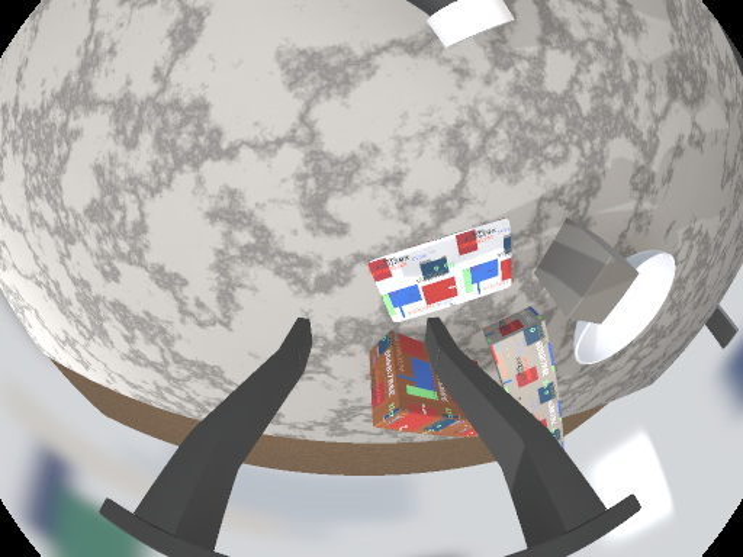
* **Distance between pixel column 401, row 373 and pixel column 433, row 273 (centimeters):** 6.5 centimetres
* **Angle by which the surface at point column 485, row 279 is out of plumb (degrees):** 90 degrees
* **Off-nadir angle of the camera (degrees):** 37 degrees
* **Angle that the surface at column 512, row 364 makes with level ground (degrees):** 26 degrees
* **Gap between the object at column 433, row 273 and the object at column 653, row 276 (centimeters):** 7.1 centimetres
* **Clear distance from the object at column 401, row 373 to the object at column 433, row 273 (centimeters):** 0.9 centimetres
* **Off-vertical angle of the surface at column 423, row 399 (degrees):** 0 degrees
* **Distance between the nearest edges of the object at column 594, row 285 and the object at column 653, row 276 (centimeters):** 0.5 centimetres
